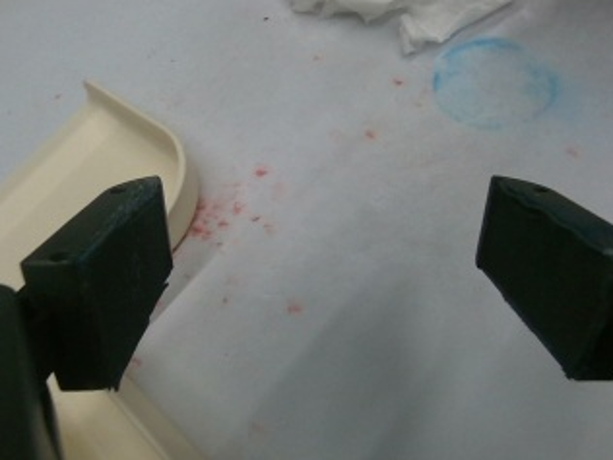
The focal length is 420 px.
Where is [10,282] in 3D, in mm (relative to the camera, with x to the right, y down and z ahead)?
(-120, 21, 168)

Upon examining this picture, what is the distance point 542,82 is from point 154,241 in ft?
0.505

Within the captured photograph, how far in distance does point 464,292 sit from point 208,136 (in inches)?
4.81

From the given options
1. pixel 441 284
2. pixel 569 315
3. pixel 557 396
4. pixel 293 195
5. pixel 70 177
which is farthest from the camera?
pixel 70 177

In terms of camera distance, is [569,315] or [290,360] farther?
[290,360]

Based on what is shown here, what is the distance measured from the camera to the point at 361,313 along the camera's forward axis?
135 mm

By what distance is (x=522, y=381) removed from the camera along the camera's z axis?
0.117 metres

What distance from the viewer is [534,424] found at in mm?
112

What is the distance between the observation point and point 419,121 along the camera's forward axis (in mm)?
165

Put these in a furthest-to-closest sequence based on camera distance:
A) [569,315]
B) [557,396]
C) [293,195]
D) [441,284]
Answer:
[293,195], [441,284], [557,396], [569,315]

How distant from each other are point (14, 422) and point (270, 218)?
11.5 centimetres

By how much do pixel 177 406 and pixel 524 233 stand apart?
112 millimetres

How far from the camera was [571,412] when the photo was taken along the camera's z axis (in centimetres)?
11.2

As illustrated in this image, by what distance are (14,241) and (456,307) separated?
0.588ft

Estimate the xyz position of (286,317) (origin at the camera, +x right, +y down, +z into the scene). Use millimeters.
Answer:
(-7, 29, 139)

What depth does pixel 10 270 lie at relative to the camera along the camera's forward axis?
172mm

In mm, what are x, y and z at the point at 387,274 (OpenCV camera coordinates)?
(27, 15, 139)

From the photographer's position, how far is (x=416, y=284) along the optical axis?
0.136 m

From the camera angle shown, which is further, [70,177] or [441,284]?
[70,177]

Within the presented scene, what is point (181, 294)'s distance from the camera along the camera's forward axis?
0.495ft

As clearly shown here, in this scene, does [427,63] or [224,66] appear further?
[224,66]

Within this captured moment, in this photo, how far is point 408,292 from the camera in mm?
135
